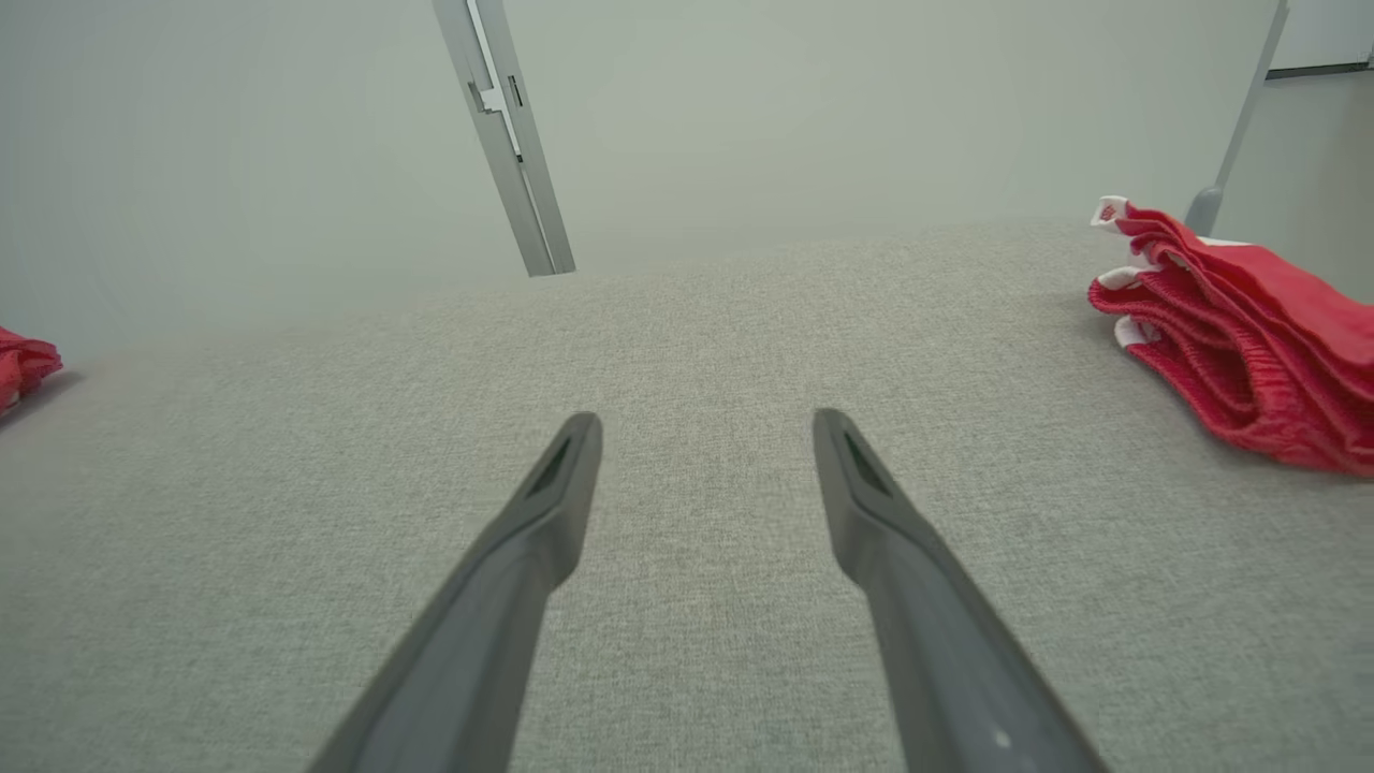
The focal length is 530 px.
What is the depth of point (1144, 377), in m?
0.24
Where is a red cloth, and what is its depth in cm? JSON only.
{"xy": [1252, 336], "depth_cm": 19.7}
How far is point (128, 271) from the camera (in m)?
0.78
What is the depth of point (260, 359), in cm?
38.9
